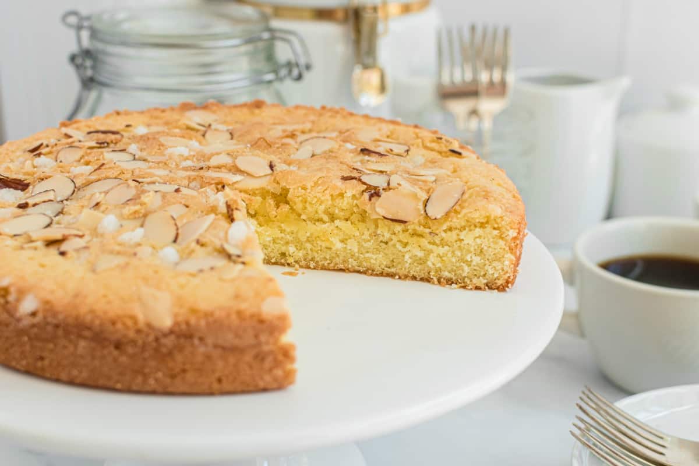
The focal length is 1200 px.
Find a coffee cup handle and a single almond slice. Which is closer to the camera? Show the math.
Coffee cup handle: at (569, 313), depth ≈ 57.0 cm
Single almond slice: at (53, 233), depth ≈ 45.5 cm
Compare the depths: 45.5 < 57.0
Closer: single almond slice
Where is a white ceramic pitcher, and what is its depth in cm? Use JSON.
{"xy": [564, 149], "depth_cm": 69.2}
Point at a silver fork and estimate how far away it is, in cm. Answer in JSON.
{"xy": [459, 74], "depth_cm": 69.6}
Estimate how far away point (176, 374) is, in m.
0.423
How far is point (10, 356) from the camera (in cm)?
42.9
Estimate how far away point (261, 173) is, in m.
0.508
